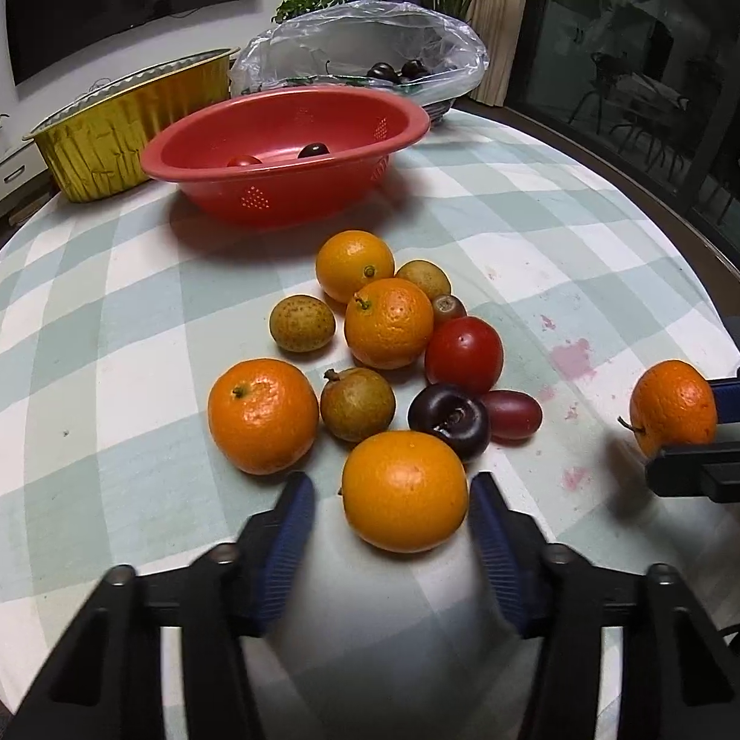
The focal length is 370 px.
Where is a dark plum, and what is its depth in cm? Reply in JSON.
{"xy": [449, 418], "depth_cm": 12.2}
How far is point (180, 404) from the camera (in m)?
0.143
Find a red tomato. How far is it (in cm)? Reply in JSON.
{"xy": [464, 355], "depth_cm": 13.6}
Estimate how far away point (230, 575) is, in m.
0.068
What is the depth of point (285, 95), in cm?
24.1
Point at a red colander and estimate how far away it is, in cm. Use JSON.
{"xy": [281, 194], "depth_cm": 17.2}
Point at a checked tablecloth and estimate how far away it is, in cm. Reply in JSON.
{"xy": [70, 375], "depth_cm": 14.3}
